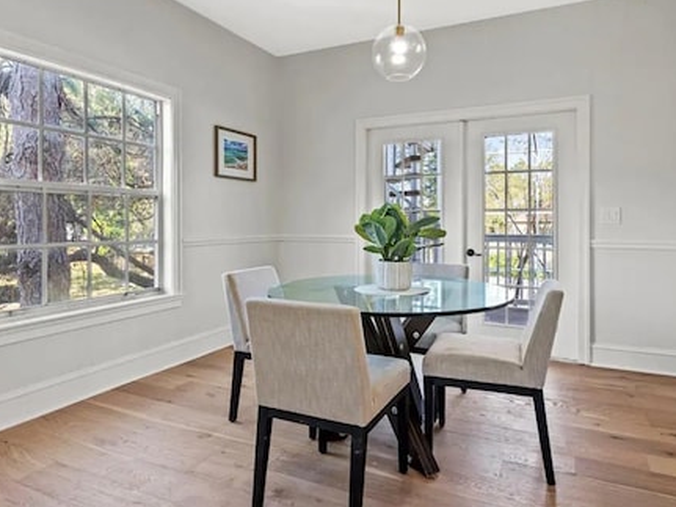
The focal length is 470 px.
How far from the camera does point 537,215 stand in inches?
139

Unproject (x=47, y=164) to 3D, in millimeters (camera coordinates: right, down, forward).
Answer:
(-1644, -510, 2665)

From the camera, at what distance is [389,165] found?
13.4ft

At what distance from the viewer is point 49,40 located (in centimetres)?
255

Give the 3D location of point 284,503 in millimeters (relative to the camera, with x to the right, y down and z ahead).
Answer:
(-195, 919, 1754)

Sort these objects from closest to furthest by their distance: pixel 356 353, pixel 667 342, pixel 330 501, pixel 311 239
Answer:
pixel 356 353, pixel 330 501, pixel 667 342, pixel 311 239

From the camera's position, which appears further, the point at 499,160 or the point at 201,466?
the point at 499,160

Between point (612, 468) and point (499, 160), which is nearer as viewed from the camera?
point (612, 468)

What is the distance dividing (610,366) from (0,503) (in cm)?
356

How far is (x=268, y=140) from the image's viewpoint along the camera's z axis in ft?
14.4

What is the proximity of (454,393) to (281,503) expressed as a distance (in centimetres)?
145

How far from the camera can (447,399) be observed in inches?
109

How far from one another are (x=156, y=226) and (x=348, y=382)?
2364 millimetres

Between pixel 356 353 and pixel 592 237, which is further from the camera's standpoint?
pixel 592 237

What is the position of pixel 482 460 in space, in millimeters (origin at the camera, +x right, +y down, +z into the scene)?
(628, 896, 2037)

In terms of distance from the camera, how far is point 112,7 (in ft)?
9.50

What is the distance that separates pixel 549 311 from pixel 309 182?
118 inches

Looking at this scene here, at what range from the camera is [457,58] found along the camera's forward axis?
3693mm

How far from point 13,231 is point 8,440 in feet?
3.42

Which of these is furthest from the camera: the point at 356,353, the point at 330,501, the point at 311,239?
the point at 311,239

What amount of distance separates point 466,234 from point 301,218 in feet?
5.12

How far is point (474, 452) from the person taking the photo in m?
2.11

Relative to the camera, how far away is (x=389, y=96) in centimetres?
398
